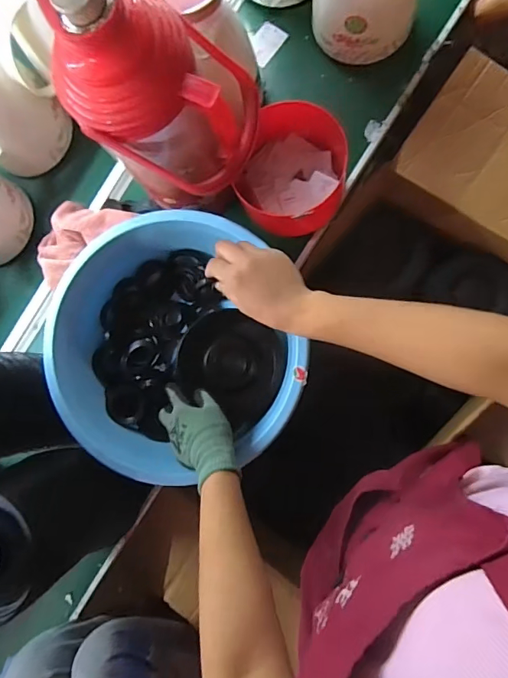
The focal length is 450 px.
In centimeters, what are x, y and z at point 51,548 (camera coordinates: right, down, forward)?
(-27.6, 28.5, 61.2)

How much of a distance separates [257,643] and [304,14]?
907mm

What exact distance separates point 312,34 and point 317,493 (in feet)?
2.696

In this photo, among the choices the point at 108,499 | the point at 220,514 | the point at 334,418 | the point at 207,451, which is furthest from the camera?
the point at 334,418

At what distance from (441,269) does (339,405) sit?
316mm

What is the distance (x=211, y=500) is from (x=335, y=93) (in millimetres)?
672

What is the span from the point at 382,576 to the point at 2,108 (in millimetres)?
780

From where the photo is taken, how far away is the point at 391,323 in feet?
1.411

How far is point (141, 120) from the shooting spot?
1.594 feet

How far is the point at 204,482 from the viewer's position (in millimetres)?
529

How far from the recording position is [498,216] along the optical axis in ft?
2.419

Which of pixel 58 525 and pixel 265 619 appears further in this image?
pixel 58 525

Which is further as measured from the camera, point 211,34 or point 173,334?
point 173,334

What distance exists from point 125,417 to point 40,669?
36.6cm

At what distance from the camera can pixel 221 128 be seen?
0.535 meters

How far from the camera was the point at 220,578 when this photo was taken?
0.427 m

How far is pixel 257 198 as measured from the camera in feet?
2.332

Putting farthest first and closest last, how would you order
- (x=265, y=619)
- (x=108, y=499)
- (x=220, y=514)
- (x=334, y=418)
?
(x=334, y=418), (x=108, y=499), (x=220, y=514), (x=265, y=619)

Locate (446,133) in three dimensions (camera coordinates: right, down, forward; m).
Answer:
(0.319, -0.341, 0.745)

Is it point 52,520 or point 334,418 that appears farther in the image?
point 334,418

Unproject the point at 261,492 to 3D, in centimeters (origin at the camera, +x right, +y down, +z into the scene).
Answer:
(1.4, 29.9, 87.6)

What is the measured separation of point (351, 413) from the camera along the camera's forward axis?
0.870m

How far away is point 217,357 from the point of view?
67.3 centimetres
